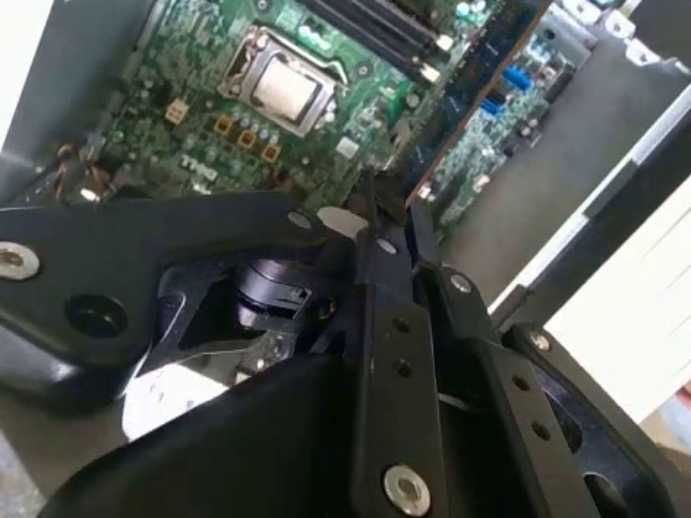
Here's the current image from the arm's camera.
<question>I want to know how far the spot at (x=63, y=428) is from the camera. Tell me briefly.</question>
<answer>3 inches or so.</answer>
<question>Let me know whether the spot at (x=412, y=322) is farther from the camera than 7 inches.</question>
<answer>nope</answer>
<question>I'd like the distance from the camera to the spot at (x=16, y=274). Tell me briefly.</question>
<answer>Looks like 3 inches.</answer>
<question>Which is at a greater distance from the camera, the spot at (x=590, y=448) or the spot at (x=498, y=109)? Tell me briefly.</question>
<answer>Farther: the spot at (x=498, y=109)</answer>
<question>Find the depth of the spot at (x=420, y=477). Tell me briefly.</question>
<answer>3 inches.</answer>
